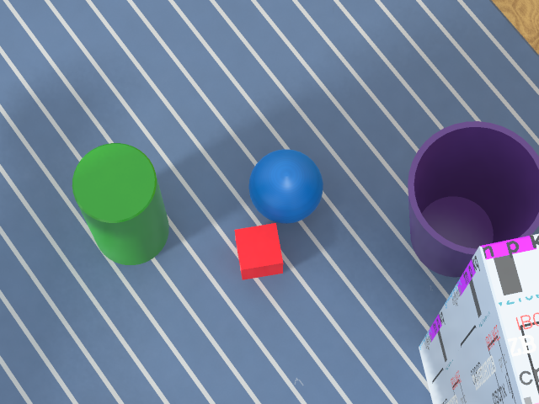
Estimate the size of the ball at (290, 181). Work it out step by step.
Actual size ≈ 3.9 cm
Edges: (260, 212), (312, 160)
Apparent size = √((312 − 260)² + (212 − 160)²) = 74 px
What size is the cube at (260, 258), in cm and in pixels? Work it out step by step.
Actual size ≈ 2.8 cm
Edges: (255, 227), (263, 276)
Apparent size = √((263 − 255)² + (276 − 227)²) = 50 px
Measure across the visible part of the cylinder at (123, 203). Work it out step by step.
Actual size ≈ 3.9 cm
Edges: (84, 217), (160, 191)
Apparent size = √((160 − 84)² + (217 − 191)²) = 80 px
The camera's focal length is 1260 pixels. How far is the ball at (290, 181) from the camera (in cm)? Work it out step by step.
Depth = focal length × actual size / apparent size = 1260 × 3.9 / 74 = 66.4 cm
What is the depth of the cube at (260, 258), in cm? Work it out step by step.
Depth = focal length × actual size / apparent size = 1260 × 2.8 / 50 = 70.6 cm
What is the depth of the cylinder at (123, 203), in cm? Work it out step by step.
Depth = focal length × actual size / apparent size = 1260 × 3.9 / 80 = 61.4 cm
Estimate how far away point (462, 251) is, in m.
0.60
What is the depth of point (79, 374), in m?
0.66
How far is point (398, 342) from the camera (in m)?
0.67
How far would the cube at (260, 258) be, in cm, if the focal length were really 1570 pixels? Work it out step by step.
Depth = focal length × actual size / apparent size = 1570 × 2.8 / 50 = 87.9 cm
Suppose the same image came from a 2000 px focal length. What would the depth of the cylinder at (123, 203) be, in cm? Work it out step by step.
Depth = focal length × actual size / apparent size = 2000 × 3.9 / 80 = 97.5 cm
